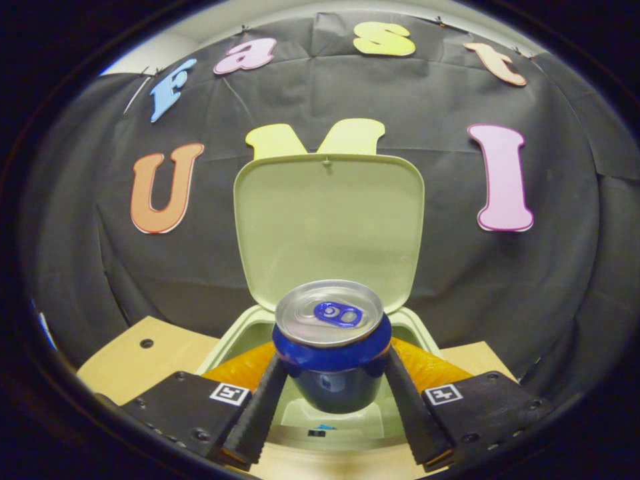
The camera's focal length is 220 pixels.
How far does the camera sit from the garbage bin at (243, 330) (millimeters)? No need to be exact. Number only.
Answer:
205
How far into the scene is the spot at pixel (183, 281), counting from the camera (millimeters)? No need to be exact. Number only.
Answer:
528
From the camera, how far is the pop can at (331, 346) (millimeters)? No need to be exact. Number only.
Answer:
83
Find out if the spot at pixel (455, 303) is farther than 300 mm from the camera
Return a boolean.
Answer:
true
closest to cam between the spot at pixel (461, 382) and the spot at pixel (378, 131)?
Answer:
spot at pixel (461, 382)
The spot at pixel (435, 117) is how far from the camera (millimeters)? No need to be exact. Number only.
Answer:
376
